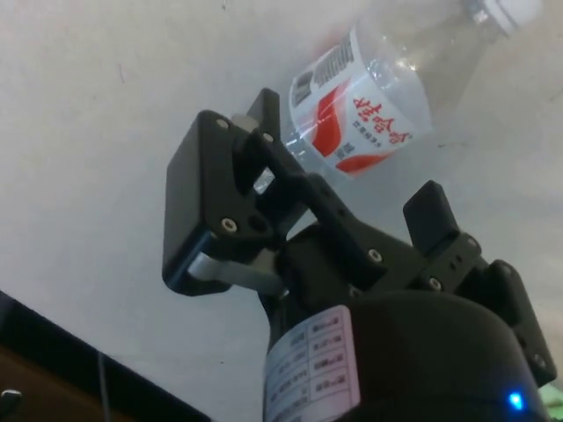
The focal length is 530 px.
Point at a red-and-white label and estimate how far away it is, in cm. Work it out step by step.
Position in the image: (343, 114)
Endpoints: (316, 63), (378, 163)
Size in the image = sqrt((378 - 316)^2 + (163 - 63)^2) = 118 px
Physical size ≈ 6.2 cm
Distance from the camera = focal length * physical size / size in the image = 530 * 6.2 / 118 = 27.8 cm
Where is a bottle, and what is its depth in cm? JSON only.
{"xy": [398, 74], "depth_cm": 25.3}
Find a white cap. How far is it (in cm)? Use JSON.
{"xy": [513, 13], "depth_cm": 23.6}
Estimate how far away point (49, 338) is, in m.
0.685
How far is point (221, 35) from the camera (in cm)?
30.7
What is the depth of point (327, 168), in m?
0.288
